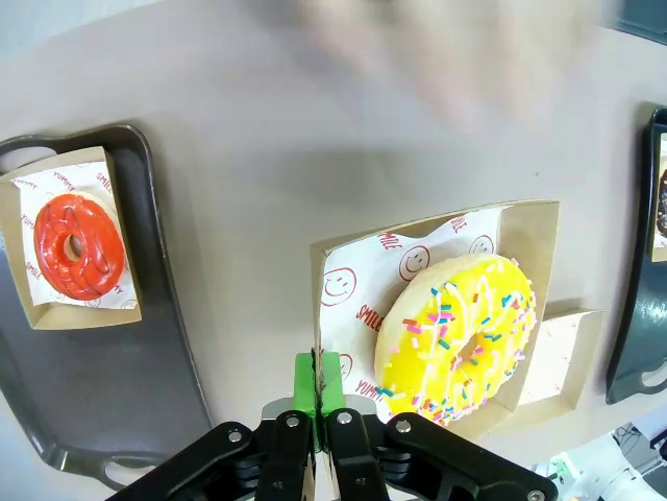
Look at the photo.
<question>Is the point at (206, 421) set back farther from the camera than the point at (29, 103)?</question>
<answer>Yep.</answer>
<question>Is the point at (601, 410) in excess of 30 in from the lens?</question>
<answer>Nope.</answer>
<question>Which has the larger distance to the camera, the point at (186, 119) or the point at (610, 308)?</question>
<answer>The point at (610, 308).</answer>
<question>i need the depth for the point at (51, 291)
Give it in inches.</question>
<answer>Approx. 11.6 in.</answer>
